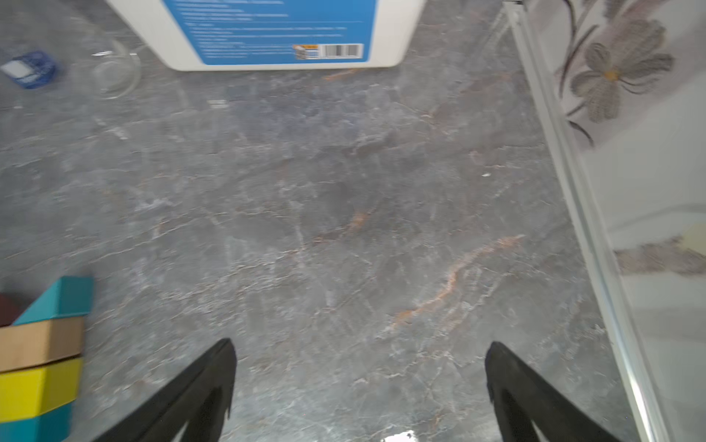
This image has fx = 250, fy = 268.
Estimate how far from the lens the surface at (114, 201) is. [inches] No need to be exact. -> 10 inches
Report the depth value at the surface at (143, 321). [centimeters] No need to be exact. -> 23 centimeters
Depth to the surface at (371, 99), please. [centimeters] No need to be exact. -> 31 centimeters
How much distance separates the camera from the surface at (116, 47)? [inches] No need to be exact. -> 11 inches
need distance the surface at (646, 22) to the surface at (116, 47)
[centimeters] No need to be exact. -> 61 centimeters
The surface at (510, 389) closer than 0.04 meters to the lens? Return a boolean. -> false
